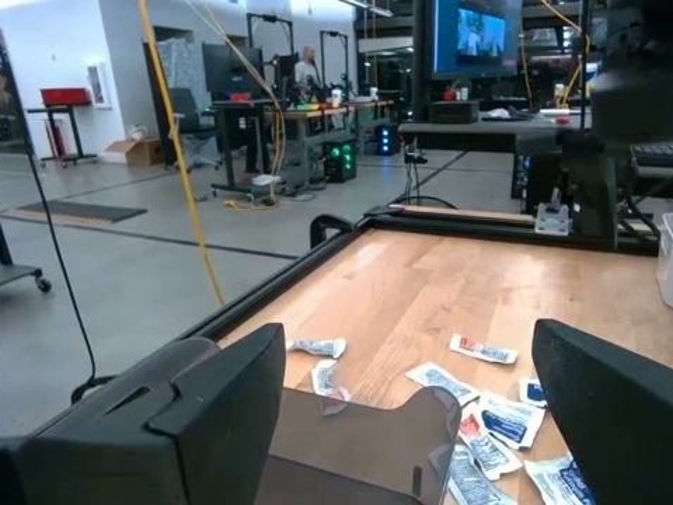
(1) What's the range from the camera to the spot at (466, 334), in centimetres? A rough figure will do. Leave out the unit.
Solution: 46
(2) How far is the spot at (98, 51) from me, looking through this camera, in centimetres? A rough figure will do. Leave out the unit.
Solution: 531
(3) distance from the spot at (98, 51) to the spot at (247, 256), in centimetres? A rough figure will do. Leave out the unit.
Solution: 380
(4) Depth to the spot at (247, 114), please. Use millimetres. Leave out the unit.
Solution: 4588
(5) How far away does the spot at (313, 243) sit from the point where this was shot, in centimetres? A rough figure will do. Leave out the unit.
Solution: 79
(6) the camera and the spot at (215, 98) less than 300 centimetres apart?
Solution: no
